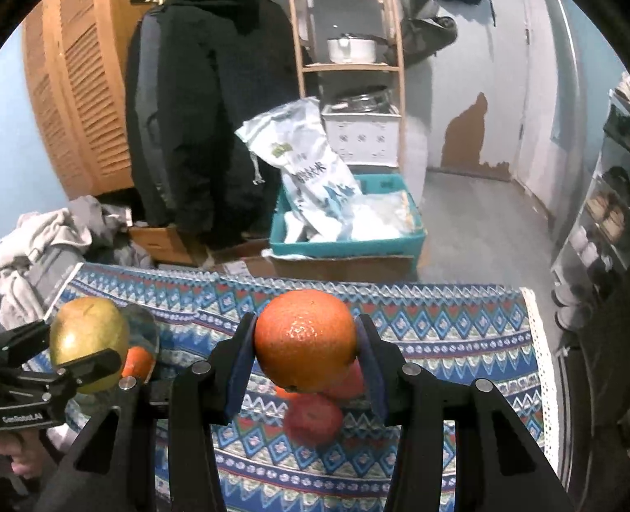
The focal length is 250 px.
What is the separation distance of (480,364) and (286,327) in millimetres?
359

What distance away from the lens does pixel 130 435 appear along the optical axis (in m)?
0.040

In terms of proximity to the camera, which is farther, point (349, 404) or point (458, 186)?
point (458, 186)

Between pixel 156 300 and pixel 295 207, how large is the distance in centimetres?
38.6

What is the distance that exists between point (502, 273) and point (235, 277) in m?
1.006

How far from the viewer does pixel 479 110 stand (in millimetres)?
1117

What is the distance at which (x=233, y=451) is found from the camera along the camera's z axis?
0.248 metres

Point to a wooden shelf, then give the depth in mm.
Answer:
[350, 68], 565 mm

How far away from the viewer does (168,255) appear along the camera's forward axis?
97.0 cm

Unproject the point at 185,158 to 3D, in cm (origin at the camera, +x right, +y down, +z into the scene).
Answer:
(-31.0, -23.6, 52.5)

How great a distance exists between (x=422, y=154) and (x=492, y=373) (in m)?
0.955

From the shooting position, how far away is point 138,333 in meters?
0.381

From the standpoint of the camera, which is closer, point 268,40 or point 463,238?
point 268,40

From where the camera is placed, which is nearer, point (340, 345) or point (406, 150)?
point (340, 345)

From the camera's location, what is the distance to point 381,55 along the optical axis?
0.618 metres

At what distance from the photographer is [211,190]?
65.9 cm

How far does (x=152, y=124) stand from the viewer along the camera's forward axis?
0.493 m

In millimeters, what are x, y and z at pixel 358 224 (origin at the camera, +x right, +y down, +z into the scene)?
(99, -71, 576)
